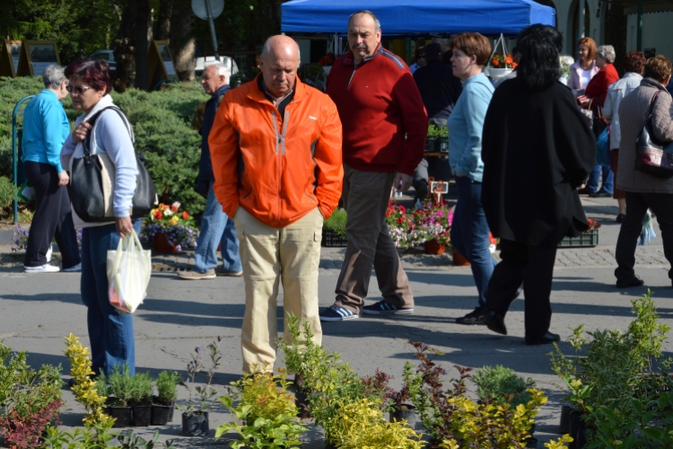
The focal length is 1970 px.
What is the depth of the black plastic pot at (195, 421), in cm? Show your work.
Endpoints: (181, 423), (208, 423)
True size ≈ 12.8 cm
Size in the image = 208 − 181 = 27 px
Distance from the camera = focal length × true size ÷ size in the image = 1970 × 12.8 ÷ 27 = 933.9 cm
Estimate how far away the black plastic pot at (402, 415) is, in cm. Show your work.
Endpoints: (389, 416), (415, 416)
True size ≈ 12.2 cm
Size in the image = 415 − 389 = 26 px
Distance from the camera = focal length × true size ÷ size in the image = 1970 × 12.2 ÷ 26 = 924.4 cm
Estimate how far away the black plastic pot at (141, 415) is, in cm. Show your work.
Endpoints: (141, 405), (141, 426)
True size ≈ 10.3 cm
Size in the image = 426 − 405 = 21 px
Distance from the camera = focal length × true size ÷ size in the image = 1970 × 10.3 ÷ 21 = 966.2 cm
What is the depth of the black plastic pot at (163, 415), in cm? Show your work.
Endpoints: (150, 413), (173, 413)
True size ≈ 11.0 cm
Size in the image = 173 − 150 = 23 px
Distance from the camera = focal length × true size ÷ size in the image = 1970 × 11.0 ÷ 23 = 942.2 cm
